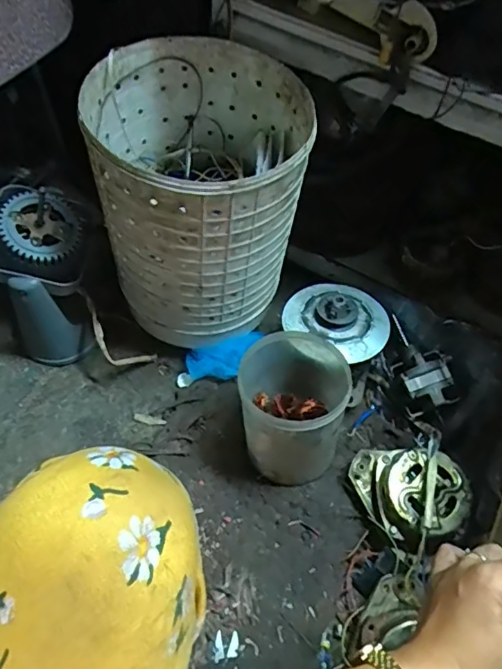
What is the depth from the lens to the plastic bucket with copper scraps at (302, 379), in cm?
69.4
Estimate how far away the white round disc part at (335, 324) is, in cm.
74.6
